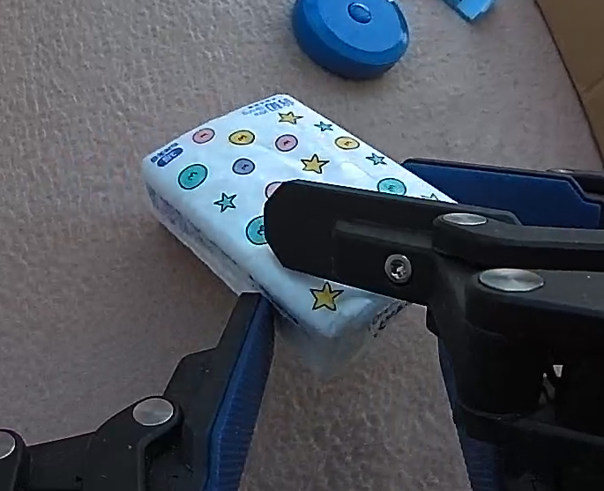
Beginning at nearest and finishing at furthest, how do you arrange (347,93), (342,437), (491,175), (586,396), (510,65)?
1. (586,396)
2. (491,175)
3. (342,437)
4. (347,93)
5. (510,65)

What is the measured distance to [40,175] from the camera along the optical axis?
152 mm

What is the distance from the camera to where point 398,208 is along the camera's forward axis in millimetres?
94

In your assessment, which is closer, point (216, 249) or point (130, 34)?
point (216, 249)

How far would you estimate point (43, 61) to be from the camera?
6.37 inches

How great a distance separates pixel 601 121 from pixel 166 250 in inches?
9.12

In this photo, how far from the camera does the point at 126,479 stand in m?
0.069

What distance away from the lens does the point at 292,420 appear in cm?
16.1

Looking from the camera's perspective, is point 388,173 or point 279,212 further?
point 388,173

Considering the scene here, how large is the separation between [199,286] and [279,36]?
0.104m

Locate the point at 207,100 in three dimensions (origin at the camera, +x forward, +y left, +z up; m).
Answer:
(0.182, 0.033, 0.049)

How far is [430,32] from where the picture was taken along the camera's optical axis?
0.778 feet

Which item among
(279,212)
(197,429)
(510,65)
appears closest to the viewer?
(197,429)

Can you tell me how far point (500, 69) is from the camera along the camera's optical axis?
0.248 metres

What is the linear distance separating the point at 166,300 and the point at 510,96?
0.617 feet

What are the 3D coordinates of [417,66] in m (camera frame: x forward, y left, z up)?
(0.226, -0.051, 0.078)

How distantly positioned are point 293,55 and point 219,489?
0.553ft

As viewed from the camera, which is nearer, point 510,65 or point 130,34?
point 130,34

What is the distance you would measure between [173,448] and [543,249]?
0.202 feet

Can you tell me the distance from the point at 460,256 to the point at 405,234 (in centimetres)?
1.7

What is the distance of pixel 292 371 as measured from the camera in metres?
0.165

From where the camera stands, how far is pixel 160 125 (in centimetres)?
17.3

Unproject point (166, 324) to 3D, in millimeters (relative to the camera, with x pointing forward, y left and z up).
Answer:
(156, 40, -24)
